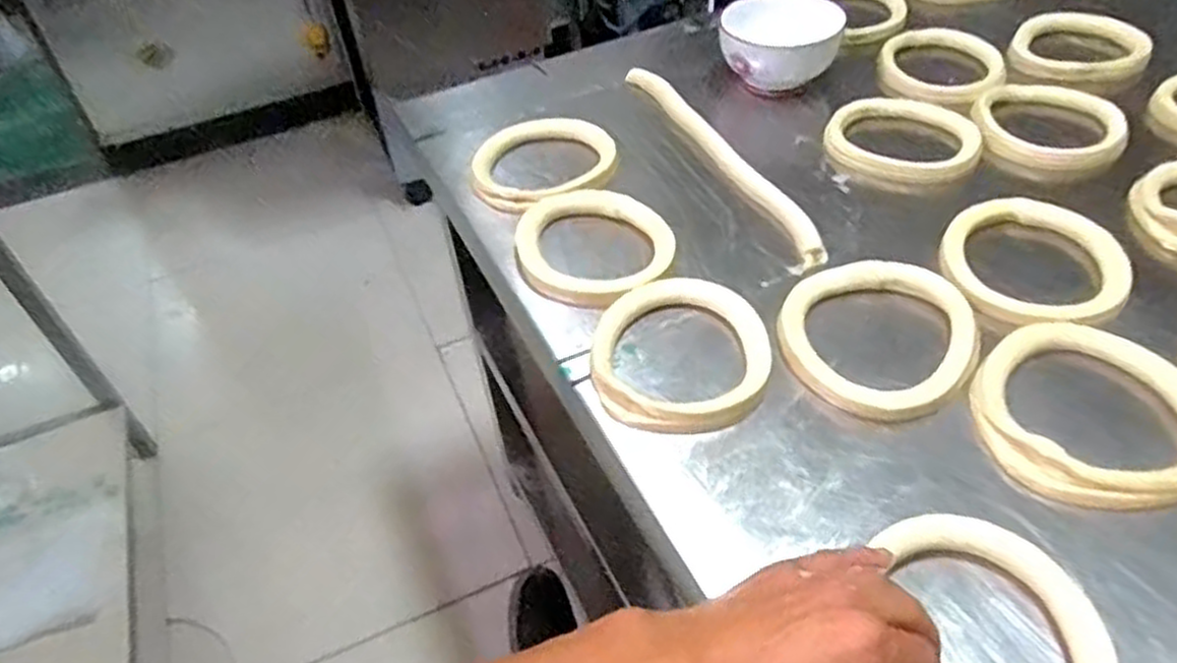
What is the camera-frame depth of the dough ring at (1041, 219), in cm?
66.5
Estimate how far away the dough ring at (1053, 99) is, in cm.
81.8
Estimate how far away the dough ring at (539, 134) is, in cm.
83.9
